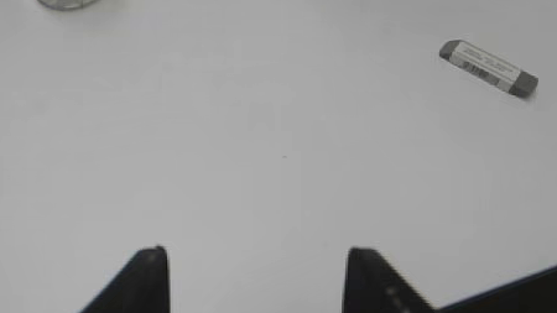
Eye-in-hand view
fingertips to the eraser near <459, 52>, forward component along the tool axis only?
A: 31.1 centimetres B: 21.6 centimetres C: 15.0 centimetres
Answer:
A
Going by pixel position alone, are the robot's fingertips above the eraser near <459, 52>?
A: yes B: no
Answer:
B
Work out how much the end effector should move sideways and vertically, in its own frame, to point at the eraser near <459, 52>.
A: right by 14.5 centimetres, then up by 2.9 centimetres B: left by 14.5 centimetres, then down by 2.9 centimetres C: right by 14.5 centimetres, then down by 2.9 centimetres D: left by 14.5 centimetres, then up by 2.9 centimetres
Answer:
C
